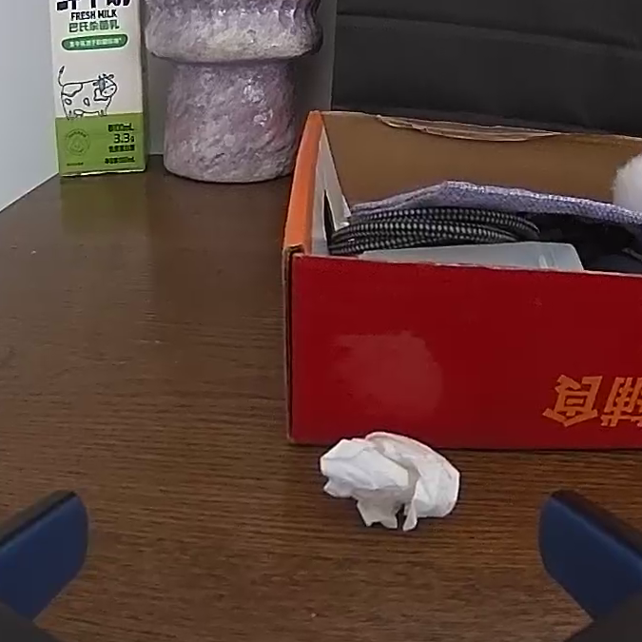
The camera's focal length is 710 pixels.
[request] Is it true that the part of the red cardboard box near (472, 357) is anywhere but the right half of the image?
[reply] no
[request] Is the part of the red cardboard box near (472, 357) lost if only the right half of the frame is kept?
[reply] no
